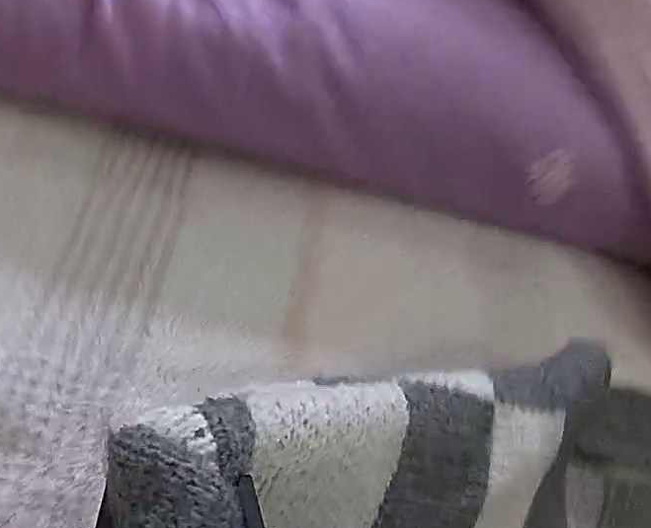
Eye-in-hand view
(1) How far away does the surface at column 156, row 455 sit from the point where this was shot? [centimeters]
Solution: Approx. 9.7 centimeters.
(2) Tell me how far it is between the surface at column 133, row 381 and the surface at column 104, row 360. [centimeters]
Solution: Approx. 1.5 centimeters.
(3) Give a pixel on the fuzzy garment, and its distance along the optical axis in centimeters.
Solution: column 522, row 513, 21.4 centimeters
